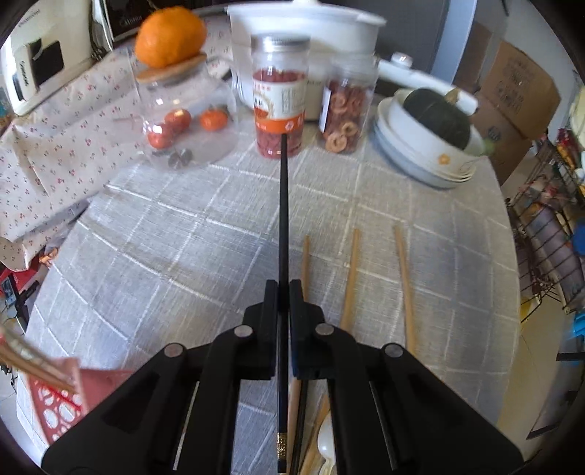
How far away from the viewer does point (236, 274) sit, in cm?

19.1 cm

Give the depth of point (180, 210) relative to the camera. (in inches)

8.8 in

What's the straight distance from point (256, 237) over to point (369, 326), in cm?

13.1 cm

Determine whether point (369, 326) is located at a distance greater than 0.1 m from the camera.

yes

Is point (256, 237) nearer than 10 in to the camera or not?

yes

